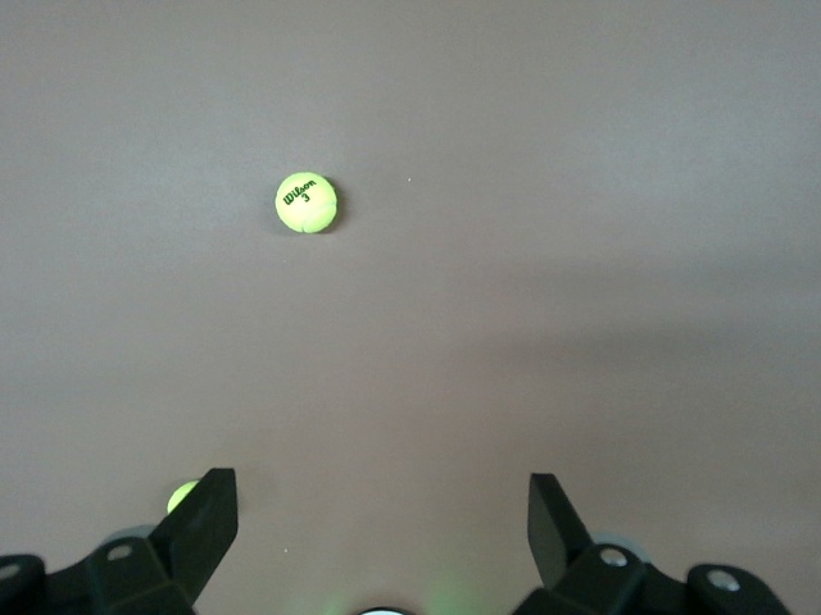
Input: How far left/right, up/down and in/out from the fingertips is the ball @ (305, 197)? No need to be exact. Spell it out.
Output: Left one hundred ten millimetres; up one hundred fifty-five millimetres; forward three hundred ninety-nine millimetres
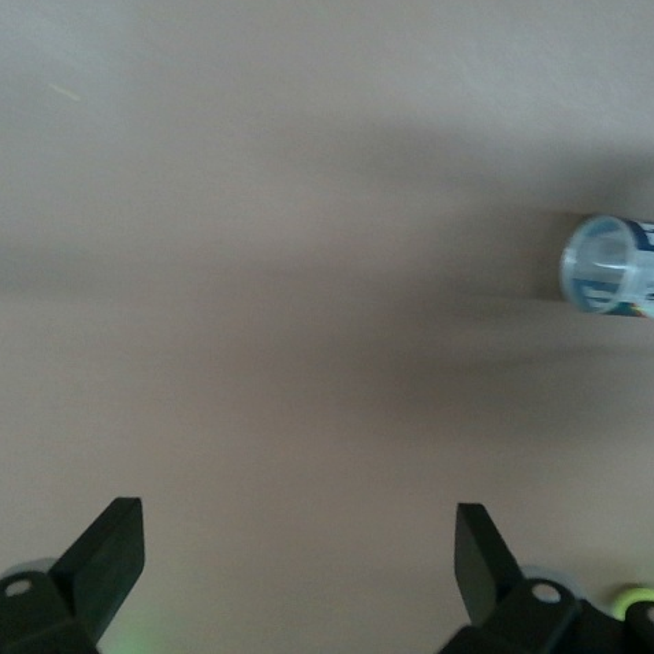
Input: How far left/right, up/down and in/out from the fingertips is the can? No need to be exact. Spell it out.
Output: Right two hundred nineteen millimetres; up eighty-seven millimetres; forward two hundred six millimetres
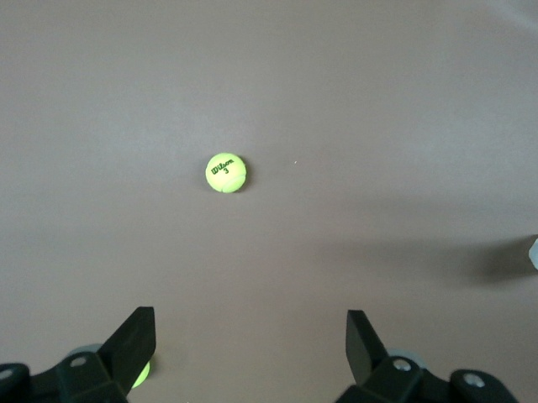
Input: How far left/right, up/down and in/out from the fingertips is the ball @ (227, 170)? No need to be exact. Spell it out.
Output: Left sixty-four millimetres; up eighty-seven millimetres; forward three hundred eighty-five millimetres
